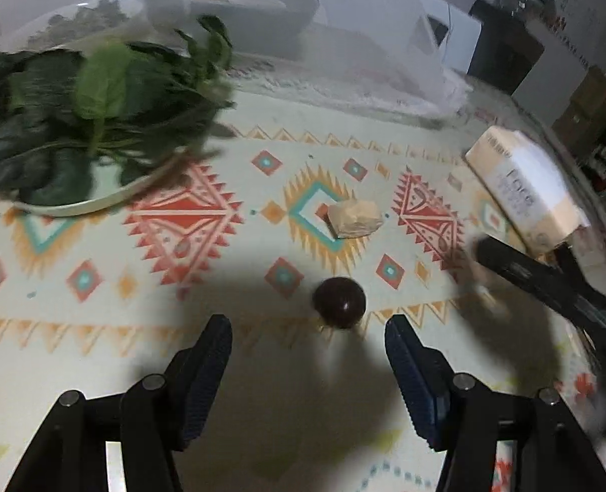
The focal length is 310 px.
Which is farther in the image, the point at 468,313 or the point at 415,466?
the point at 468,313

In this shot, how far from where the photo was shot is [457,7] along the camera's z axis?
995mm

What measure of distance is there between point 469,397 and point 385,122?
283 millimetres

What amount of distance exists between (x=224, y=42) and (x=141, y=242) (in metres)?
0.149

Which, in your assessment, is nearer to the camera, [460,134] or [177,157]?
[177,157]

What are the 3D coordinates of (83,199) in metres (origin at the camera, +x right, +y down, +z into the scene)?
(-0.131, -0.027, 0.148)

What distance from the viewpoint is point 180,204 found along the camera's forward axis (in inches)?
6.93

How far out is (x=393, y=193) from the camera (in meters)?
0.234

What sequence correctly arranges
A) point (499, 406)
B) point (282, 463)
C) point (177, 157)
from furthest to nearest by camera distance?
point (177, 157) > point (282, 463) > point (499, 406)

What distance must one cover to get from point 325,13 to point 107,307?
31.7cm

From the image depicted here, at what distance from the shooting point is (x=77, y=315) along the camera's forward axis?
0.125 meters

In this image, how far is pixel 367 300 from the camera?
7.01 inches

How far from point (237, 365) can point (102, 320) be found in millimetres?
73

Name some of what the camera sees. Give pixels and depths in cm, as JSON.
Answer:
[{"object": "dark round fruit", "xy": [339, 301], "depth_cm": 15.4}]

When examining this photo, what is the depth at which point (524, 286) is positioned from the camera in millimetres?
134

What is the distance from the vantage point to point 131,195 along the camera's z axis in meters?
0.165

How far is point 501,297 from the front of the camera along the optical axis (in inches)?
8.36

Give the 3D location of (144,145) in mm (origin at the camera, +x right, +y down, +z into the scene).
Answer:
(-85, -53, 144)
